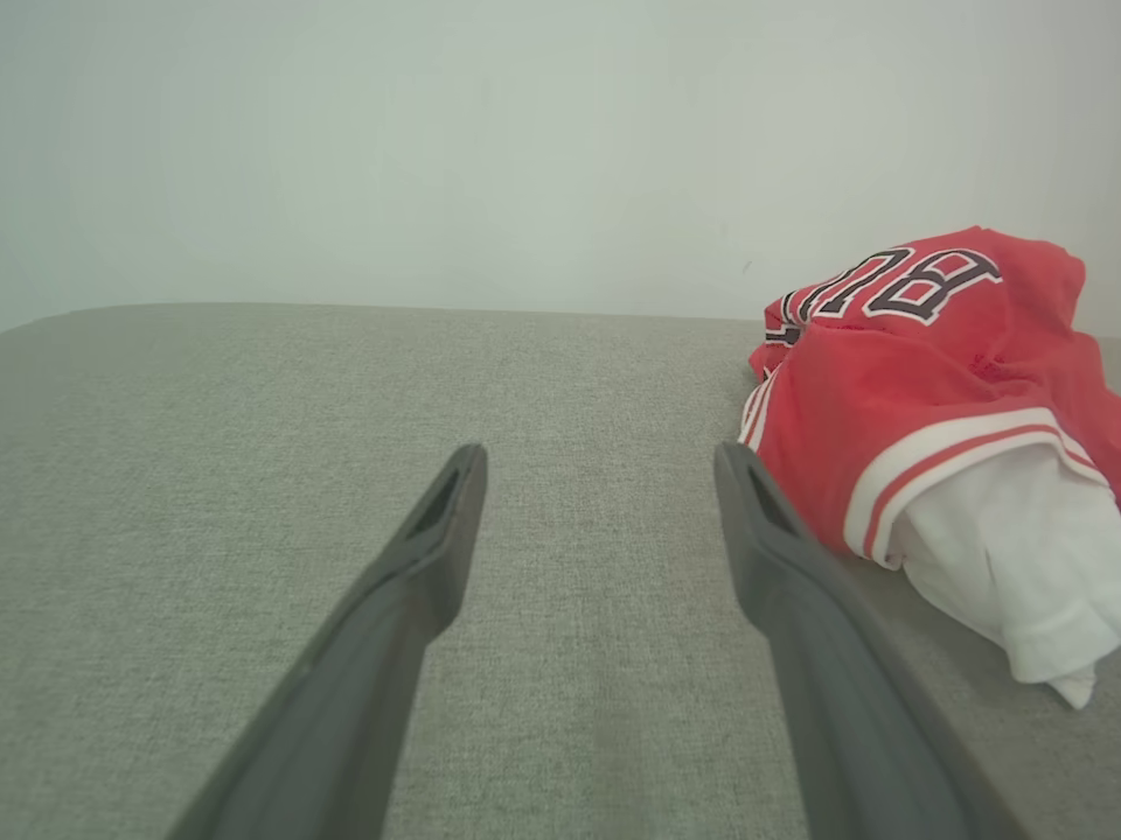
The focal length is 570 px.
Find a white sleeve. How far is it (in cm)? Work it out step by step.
Pixel: (1026, 564)
Edge pixels: (958, 473), (1107, 653)
Apparent size = √((1107 − 958)² + (653 − 473)²) = 234 px
Real size ≈ 7.2 cm
Distance from the camera = focal length × real size ÷ apparent size = 570 × 7.2 ÷ 234 = 17.5 cm
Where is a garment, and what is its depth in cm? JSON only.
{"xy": [963, 462], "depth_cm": 16.9}
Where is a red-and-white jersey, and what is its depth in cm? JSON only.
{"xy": [927, 369], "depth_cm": 19.0}
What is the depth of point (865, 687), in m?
0.062
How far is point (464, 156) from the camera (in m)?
0.511
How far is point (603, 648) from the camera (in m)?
0.187
